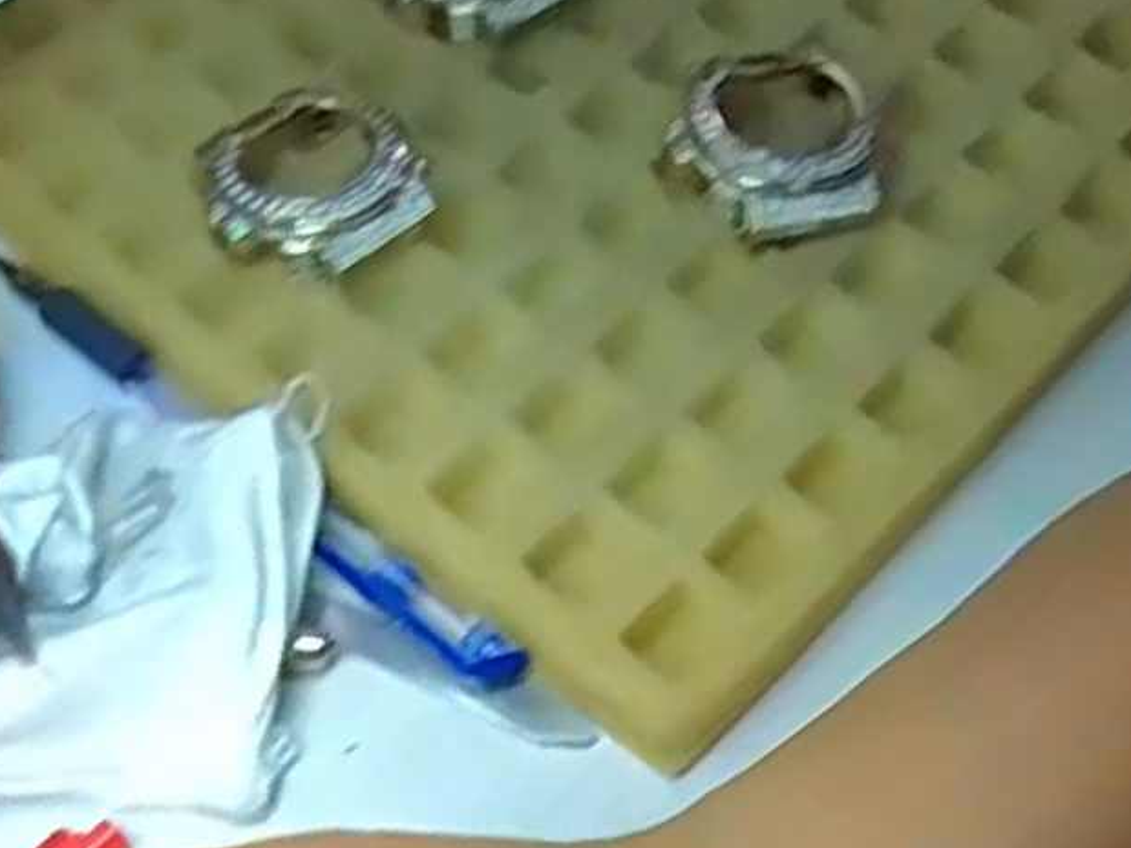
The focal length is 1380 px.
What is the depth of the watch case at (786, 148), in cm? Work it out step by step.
Endpoints: (663, 150), (877, 150)
Real size ≈ 4.7 cm
Size in pixels = 877 - 663 = 214 px
Distance from the camera = focal length × real size / size in pixels = 1380 × 4.7 / 214 = 30.3 cm
